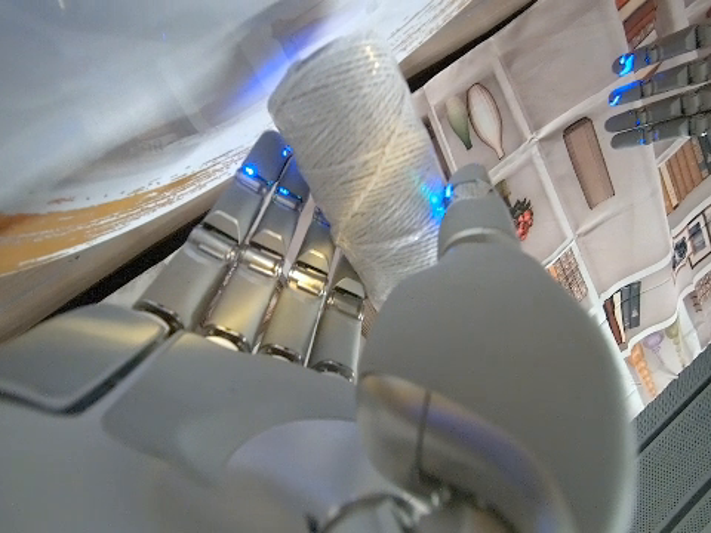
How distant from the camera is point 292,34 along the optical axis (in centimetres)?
12.7

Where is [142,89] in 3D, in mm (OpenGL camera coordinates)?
(-63, 48, -94)

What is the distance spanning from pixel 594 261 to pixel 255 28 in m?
0.798

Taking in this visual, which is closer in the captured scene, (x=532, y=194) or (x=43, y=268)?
(x=43, y=268)

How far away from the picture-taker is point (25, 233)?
11.5cm

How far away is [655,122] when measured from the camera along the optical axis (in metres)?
0.312

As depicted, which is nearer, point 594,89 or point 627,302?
point 594,89

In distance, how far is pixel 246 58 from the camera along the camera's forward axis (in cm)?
12.0

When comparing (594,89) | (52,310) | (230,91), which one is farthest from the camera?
(594,89)

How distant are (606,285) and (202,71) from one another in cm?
85.2

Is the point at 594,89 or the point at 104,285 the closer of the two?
the point at 104,285

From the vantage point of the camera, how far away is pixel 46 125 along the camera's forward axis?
80 millimetres

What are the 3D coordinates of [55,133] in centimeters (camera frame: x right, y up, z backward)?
(-8.2, 3.3, -8.5)

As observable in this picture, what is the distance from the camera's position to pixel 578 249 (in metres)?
0.689

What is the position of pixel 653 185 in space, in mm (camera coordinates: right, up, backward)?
(592, 147, -693)

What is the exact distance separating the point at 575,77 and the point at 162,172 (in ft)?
2.353

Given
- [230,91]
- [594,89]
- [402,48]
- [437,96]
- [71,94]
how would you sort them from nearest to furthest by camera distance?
[71,94] → [230,91] → [402,48] → [437,96] → [594,89]

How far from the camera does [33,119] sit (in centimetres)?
7.5

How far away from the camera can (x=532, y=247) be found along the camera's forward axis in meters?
0.651

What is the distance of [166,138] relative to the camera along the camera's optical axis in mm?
135

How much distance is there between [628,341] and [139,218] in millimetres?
961

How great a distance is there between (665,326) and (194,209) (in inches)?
39.70

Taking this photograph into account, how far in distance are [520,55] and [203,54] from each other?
2.185ft
